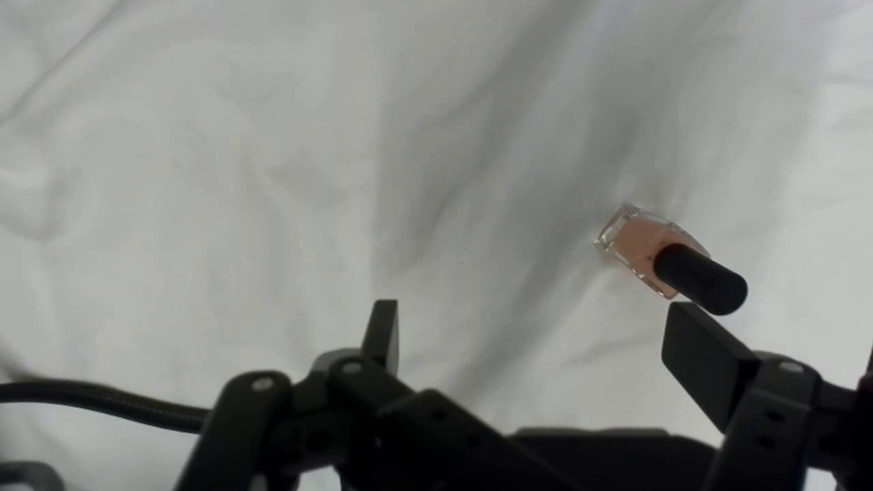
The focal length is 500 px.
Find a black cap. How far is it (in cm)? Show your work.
Location: (713, 287)
Edge pixels: (659, 252), (741, 304)
Span in the image = √((741 − 659)² + (304 − 252)²) = 97 px
Physical span ≈ 3.8 cm
Distance = focal length × physical span ÷ span in the image = 500 × 3.8 ÷ 97 = 19.6 cm
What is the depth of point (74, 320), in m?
0.245
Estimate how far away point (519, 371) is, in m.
0.273
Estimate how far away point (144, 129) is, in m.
0.221
